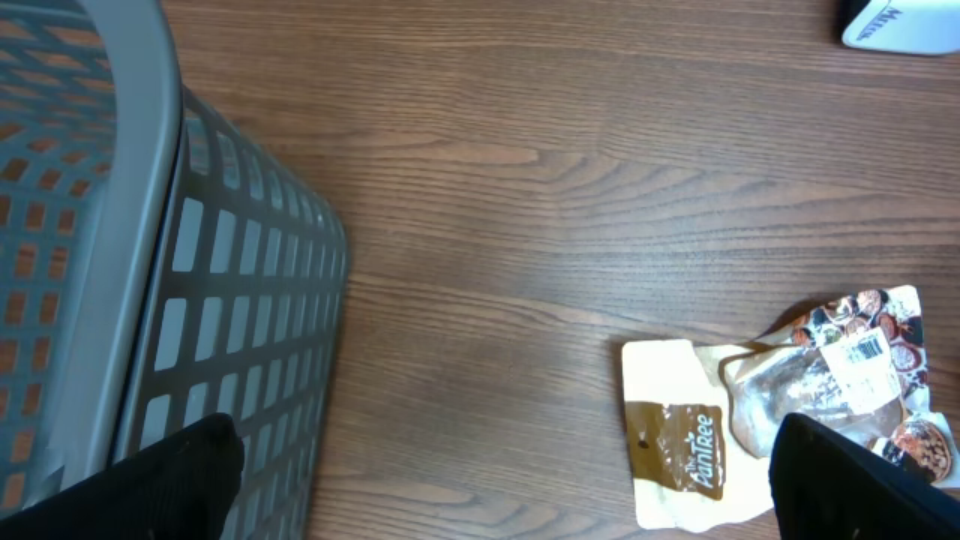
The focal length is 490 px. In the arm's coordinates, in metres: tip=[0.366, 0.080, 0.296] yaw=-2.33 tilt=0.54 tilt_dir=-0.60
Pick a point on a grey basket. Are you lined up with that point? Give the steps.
Grey basket: pixel (174, 257)
Spot straight below the gripper: (515, 341)
Offset right in the picture ~ -0.111 m
Offset up in the picture ~ 0.043 m
Picture right, in the arm's axes = (cos(yaw), sin(yaw)) = (cos(-2.33), sin(-2.33)) = (-0.688, -0.725)
Picture up, in the arm's axes = (-sin(yaw), cos(yaw)) = (0.725, -0.688)
Move = offset right * picture right + offset up * picture up = -0.111 * (-0.688, -0.725) + 0.043 * (0.725, -0.688) = (0.108, 0.051) m
Goal = tip + move = (0.366, 0.080) + (0.108, 0.051) = (0.474, 0.131) m
Distance to move = sqrt(0.108**2 + 0.051**2) = 0.119 m
Lined up (within 0.02 m)? 0.119 >= 0.02, so no
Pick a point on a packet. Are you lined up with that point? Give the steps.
Packet: pixel (834, 369)
Spot straight below the gripper: (515, 341)
Offset right in the picture ~ 0.221 m
Offset up in the picture ~ -0.015 m
Picture right, in the arm's axes = (cos(yaw), sin(yaw)) = (cos(-2.33), sin(-2.33)) = (-0.688, -0.725)
Picture up, in the arm's axes = (-sin(yaw), cos(yaw)) = (0.725, -0.688)
Move = offset right * picture right + offset up * picture up = 0.221 * (-0.688, -0.725) + (-0.015) * (0.725, -0.688) = (-0.163, -0.150) m
Goal = tip + move = (0.366, 0.080) + (-0.163, -0.150) = (0.203, -0.070) m
Distance to move = sqrt((-0.163)**2 + (-0.150)**2) = 0.222 m
Lined up (within 0.02 m)? 0.222 >= 0.02, so no
